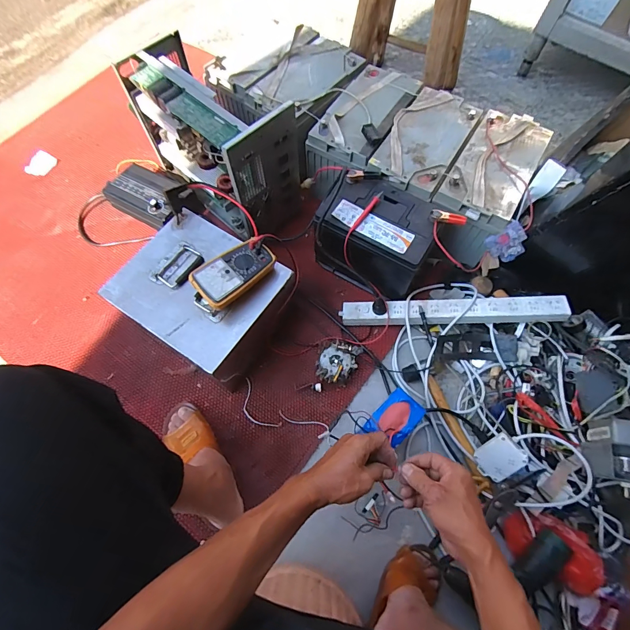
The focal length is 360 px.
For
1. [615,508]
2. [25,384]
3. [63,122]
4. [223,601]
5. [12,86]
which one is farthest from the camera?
[12,86]

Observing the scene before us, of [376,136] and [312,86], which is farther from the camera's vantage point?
[312,86]

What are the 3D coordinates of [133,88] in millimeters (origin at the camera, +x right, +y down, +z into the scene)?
(-422, -525, 838)

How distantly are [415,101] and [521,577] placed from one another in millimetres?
1044

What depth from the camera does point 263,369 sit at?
0.839m

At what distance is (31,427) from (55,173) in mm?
993

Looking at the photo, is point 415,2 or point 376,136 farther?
point 415,2

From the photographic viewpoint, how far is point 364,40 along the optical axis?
98.4 cm

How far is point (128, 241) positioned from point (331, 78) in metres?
0.705

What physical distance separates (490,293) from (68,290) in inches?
42.20

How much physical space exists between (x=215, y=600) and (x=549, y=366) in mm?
765

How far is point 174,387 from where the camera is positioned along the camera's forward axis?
83.2 cm

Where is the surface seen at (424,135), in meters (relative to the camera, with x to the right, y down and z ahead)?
(0.260, -0.427, 0.856)

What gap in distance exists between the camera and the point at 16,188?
105.3 centimetres

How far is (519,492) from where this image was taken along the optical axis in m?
0.701

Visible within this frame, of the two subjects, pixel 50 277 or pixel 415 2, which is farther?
pixel 415 2

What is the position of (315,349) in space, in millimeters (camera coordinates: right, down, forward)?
(2, 82, 849)

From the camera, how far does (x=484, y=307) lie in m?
0.809

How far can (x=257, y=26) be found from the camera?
4.492ft

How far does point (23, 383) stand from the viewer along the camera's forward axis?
0.385 metres

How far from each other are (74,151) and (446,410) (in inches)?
51.02

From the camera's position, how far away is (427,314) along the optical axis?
2.716 feet

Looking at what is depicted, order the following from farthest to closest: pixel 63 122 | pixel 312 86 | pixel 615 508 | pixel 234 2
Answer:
1. pixel 234 2
2. pixel 63 122
3. pixel 312 86
4. pixel 615 508
